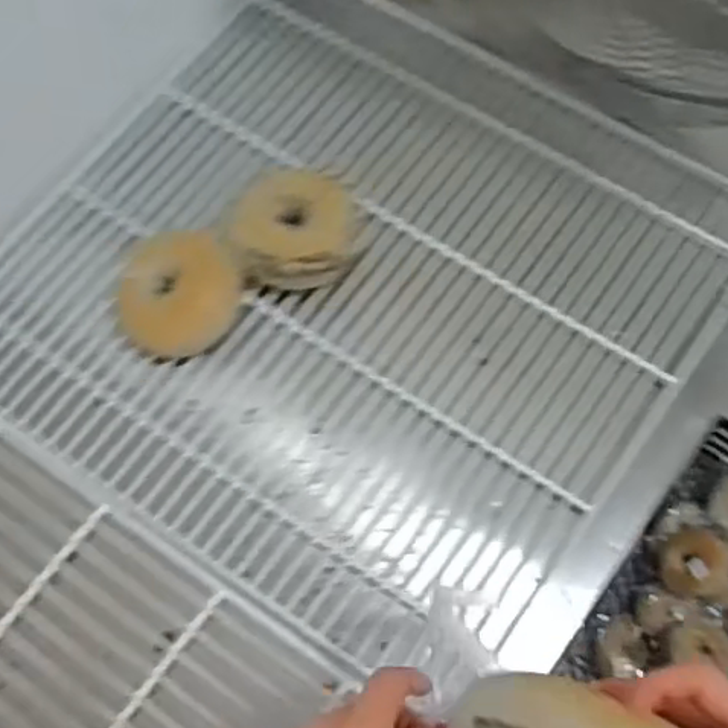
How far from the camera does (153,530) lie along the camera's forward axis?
72.4 centimetres

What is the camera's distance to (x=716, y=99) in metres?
0.86

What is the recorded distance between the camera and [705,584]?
51.07 inches

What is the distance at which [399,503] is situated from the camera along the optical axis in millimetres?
712

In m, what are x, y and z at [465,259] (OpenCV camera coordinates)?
(0.088, -0.089, 0.791)

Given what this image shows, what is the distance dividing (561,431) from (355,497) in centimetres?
17.3

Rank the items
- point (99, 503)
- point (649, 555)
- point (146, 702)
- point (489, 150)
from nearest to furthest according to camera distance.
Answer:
point (146, 702) → point (99, 503) → point (489, 150) → point (649, 555)

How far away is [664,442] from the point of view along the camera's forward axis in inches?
27.73

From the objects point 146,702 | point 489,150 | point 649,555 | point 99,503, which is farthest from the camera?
point 649,555

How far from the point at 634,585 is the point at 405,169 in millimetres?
839

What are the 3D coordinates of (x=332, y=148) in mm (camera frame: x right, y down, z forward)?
(-26, -195, 857)

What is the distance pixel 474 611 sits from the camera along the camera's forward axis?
666 millimetres

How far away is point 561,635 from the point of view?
657mm

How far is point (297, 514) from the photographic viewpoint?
710mm

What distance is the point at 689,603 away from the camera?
1.30 m

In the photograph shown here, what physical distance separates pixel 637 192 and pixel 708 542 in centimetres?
71.6

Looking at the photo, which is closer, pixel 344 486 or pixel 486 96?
pixel 344 486

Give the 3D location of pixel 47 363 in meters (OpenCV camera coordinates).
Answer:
(-0.260, 0.001, 0.792)

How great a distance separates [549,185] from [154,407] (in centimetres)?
39.0

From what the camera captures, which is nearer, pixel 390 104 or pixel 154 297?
pixel 154 297

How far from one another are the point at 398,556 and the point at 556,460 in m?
0.15

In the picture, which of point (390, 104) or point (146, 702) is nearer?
point (146, 702)

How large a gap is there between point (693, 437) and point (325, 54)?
1.638 feet
